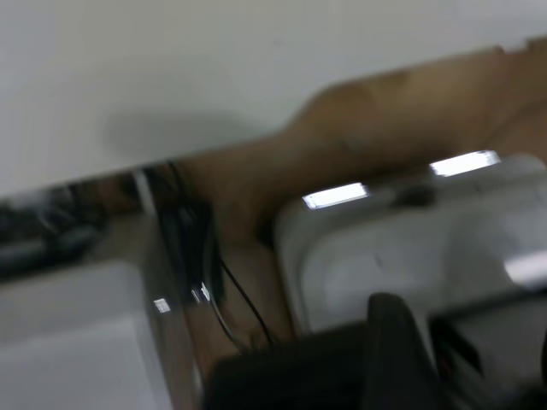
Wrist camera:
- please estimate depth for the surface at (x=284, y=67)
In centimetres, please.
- 38.2 centimetres
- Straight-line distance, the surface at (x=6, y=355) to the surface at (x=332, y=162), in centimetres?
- 73.0 centimetres
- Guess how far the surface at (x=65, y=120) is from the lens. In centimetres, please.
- 36.7 centimetres
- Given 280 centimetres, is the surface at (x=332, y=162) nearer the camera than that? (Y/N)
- Y
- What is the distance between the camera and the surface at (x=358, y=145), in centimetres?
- 116.7 centimetres
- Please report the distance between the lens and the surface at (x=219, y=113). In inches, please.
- 15.0 inches
